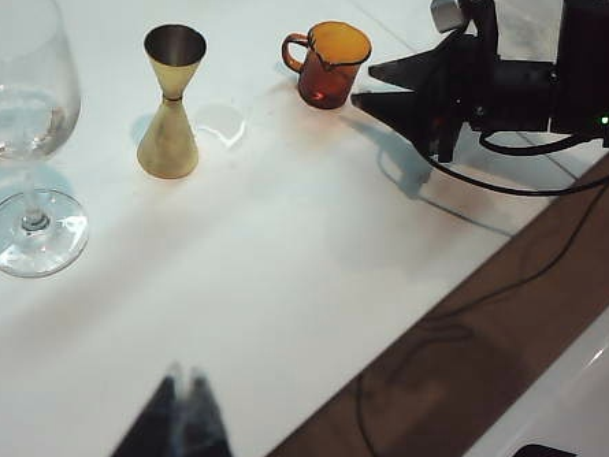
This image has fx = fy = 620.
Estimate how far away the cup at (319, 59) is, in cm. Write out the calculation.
Physical size ≈ 7.5 cm
Endpoints: (301, 95), (339, 23)
Size in the image = √((339 - 301)² + (95 - 23)²) = 81 px
Distance = focal length × physical size / size in the image = 620 × 7.5 / 81 = 57.4 cm
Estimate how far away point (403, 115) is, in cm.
50.3
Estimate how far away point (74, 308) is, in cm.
43.0
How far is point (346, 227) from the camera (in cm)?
50.5
